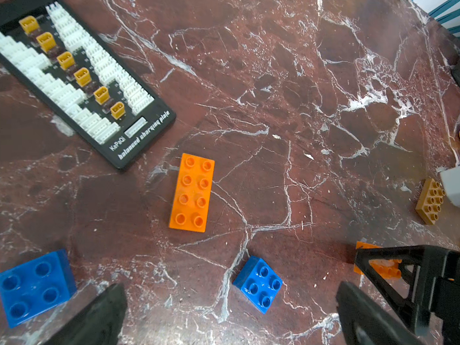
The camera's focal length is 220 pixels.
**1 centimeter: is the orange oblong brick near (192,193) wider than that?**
Yes

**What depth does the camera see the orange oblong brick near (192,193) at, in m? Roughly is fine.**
0.20

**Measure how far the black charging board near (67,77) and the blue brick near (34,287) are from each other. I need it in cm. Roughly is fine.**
14

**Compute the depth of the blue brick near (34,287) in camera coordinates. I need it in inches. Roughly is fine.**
5

